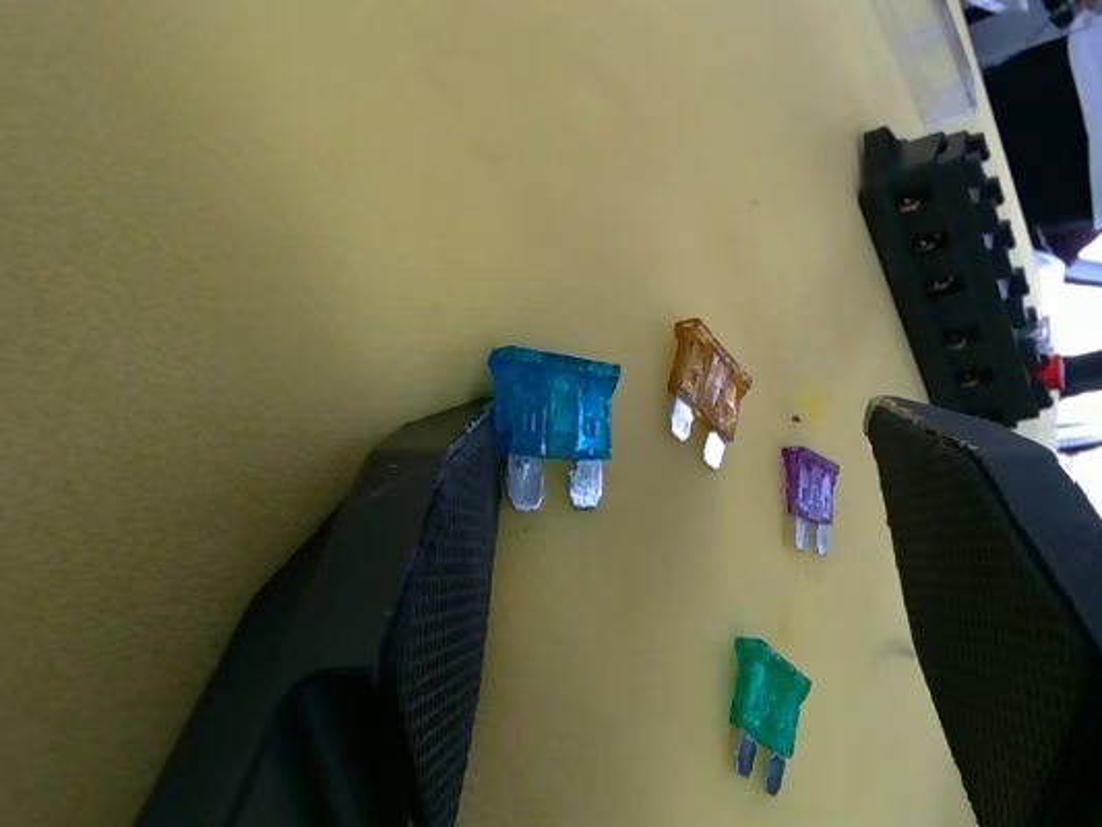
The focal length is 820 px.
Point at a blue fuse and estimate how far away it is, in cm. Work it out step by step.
Location: (555, 395)
Endpoints: (497, 429), (608, 429)
Span in pixels = 608 - 497 = 111 px
True span ≈ 1.3 cm
Distance = focal length × true span / span in pixels = 820 × 1.3 / 111 = 9.6 cm
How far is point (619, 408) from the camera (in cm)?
11.8
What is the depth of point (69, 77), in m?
0.067
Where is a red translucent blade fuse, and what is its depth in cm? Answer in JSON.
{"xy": [706, 383], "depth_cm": 13.3}
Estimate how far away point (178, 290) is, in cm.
7.1
